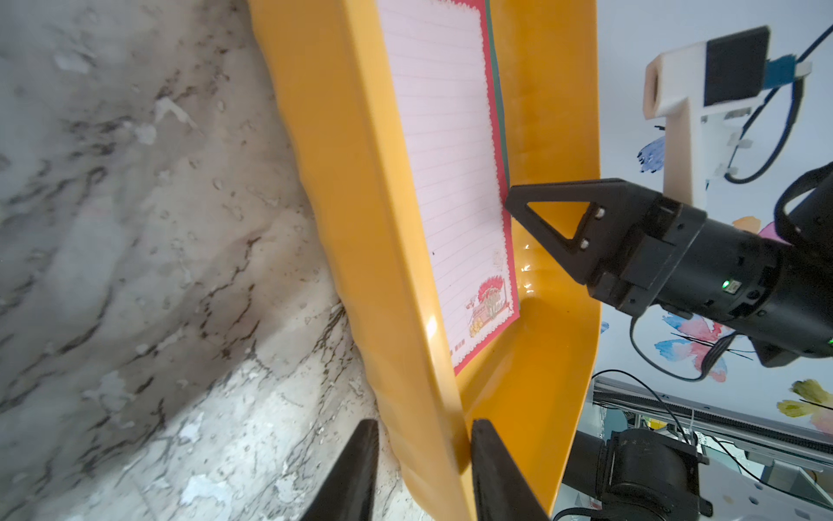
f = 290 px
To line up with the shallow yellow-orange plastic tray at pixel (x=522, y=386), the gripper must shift right.
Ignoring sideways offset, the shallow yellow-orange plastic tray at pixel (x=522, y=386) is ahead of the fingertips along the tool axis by 5 inches.
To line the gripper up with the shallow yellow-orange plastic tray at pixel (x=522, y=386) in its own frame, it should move 3 inches to the right and 4 inches down.
